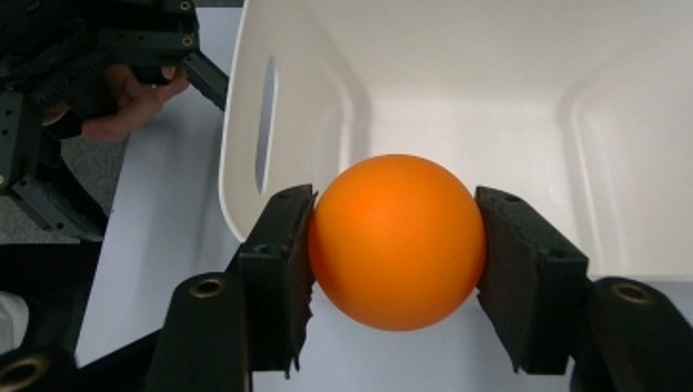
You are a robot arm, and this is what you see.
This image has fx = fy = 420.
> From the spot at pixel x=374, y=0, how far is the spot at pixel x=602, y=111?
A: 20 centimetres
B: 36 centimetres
A
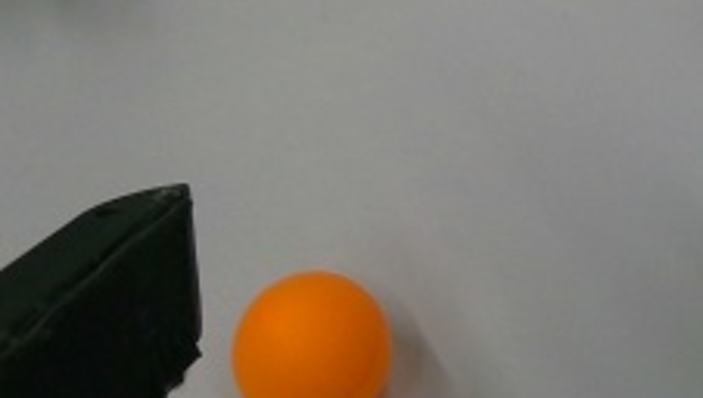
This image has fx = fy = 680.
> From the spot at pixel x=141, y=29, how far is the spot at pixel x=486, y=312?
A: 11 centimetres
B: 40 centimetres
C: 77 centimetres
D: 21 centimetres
D
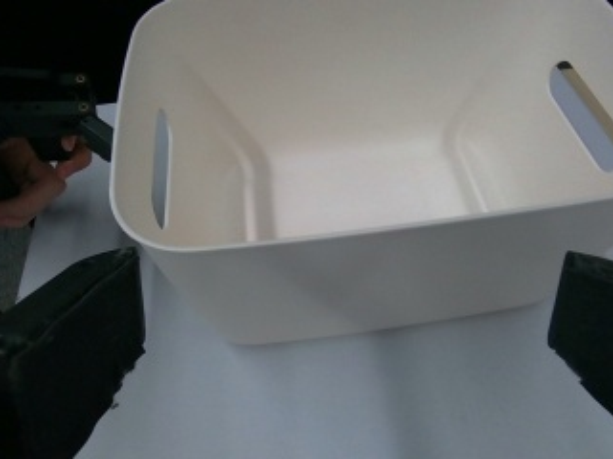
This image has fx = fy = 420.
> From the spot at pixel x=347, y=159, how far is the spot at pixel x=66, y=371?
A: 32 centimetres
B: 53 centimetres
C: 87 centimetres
A
